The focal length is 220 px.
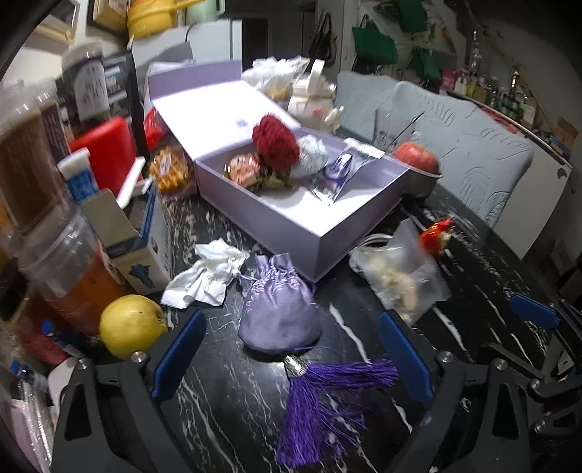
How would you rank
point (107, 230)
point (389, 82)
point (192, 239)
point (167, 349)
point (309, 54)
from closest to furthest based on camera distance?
1. point (167, 349)
2. point (107, 230)
3. point (192, 239)
4. point (389, 82)
5. point (309, 54)

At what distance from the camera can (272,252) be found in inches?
9.23

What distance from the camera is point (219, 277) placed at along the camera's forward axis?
19.8 centimetres

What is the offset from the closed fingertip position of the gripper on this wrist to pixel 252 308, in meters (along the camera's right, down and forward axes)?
(-0.027, 0.010, 0.023)

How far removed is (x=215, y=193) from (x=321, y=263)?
0.17 m

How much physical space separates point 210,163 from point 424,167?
12.42 inches

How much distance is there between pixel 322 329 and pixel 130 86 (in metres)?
0.44

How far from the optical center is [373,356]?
0.520 feet

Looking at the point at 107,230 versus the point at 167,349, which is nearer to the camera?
the point at 167,349

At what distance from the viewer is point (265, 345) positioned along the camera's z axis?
0.14 metres

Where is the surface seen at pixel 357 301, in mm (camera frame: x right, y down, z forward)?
(62, 51, 197)

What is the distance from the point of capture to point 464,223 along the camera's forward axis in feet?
0.96

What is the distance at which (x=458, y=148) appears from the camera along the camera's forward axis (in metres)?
0.42

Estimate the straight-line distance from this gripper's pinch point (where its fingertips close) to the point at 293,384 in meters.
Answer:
0.07

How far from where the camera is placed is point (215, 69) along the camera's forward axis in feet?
1.16

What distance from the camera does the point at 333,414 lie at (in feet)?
0.41

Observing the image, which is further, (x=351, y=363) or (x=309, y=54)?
(x=309, y=54)

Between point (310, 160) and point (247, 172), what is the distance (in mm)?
90

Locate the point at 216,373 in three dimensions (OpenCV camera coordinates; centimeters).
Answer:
(-5.7, 9.9, 14.6)

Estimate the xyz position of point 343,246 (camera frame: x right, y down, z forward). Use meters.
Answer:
(0.054, 0.000, 0.219)

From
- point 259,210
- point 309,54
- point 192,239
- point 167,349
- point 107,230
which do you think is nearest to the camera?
point 167,349

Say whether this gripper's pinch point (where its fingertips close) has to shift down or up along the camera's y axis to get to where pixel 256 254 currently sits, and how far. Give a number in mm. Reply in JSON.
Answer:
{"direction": "up", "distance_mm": 26}

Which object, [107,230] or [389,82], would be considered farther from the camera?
[389,82]

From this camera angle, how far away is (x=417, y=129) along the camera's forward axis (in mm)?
493

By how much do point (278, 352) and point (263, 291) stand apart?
0.05 meters

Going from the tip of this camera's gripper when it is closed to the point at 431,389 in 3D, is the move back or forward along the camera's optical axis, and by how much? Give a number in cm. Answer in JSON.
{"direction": "back", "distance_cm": 7.9}

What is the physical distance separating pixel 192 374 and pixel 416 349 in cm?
15.7
